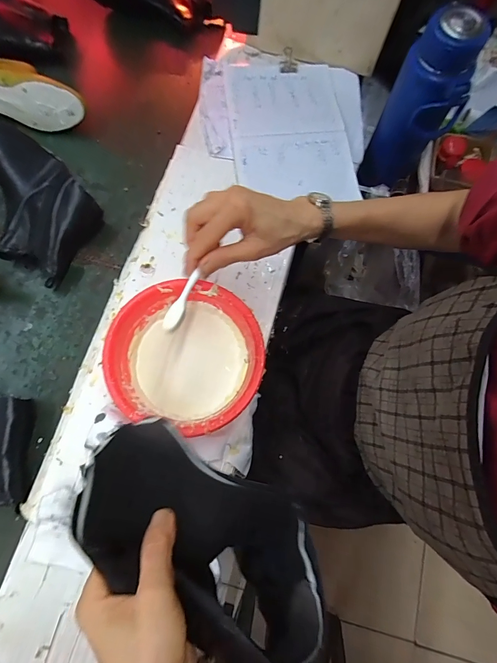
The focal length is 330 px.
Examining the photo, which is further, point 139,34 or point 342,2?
point 139,34

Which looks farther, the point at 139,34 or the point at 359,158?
the point at 139,34

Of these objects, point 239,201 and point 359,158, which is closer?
point 239,201

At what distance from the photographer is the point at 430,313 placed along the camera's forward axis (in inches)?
11.66

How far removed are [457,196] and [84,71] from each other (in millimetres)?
740

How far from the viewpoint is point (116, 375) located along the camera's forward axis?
1.314 ft

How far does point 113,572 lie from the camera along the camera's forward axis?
0.245 meters

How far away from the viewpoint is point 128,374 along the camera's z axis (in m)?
0.433

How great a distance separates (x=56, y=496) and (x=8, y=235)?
1.268ft

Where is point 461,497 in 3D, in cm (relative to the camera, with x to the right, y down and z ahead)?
(13.7, 10.7, 21.7)

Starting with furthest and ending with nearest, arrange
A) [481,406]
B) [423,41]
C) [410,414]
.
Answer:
[423,41]
[410,414]
[481,406]

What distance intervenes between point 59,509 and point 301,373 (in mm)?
364

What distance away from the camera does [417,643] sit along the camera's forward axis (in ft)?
3.420

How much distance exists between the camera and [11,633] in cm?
39.1

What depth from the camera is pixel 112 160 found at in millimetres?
597

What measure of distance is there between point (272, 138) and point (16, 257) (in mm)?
467

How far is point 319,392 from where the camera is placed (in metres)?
0.506

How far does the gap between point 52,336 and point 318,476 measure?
0.450m

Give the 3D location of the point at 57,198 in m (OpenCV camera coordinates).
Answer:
(-0.288, -0.200, 0.495)

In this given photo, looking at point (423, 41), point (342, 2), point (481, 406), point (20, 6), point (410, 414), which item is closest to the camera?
point (481, 406)

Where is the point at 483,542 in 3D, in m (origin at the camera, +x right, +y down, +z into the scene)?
(0.137, 0.123, 0.198)

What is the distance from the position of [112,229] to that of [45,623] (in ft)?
1.758

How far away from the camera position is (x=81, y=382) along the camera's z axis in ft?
1.514
